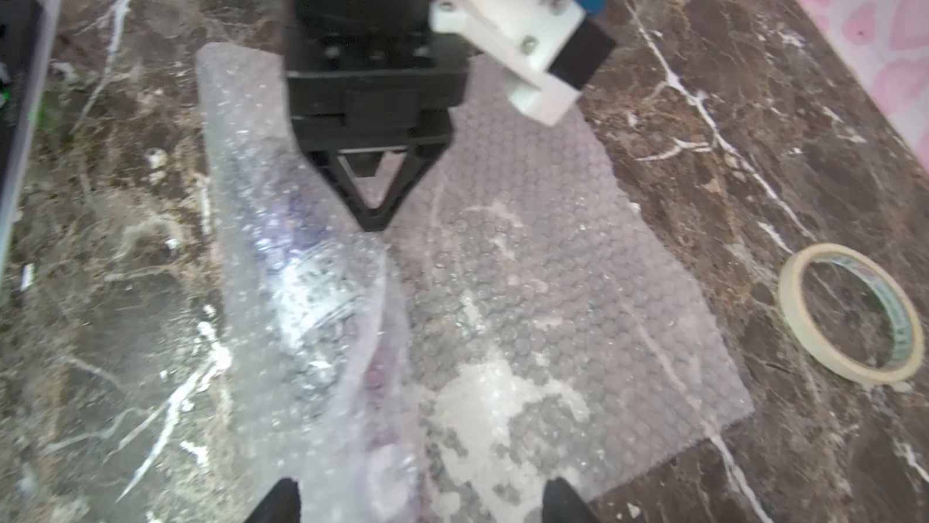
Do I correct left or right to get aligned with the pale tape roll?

right

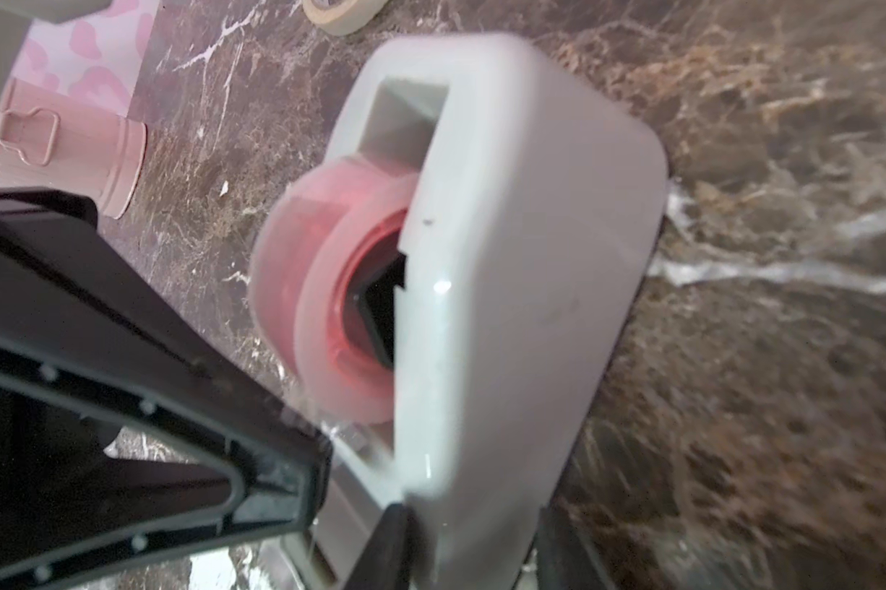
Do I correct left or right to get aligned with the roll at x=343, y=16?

left

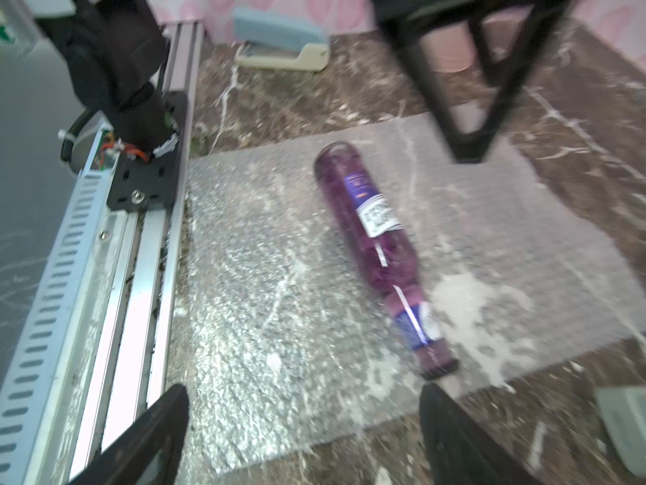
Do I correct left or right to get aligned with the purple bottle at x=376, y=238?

right

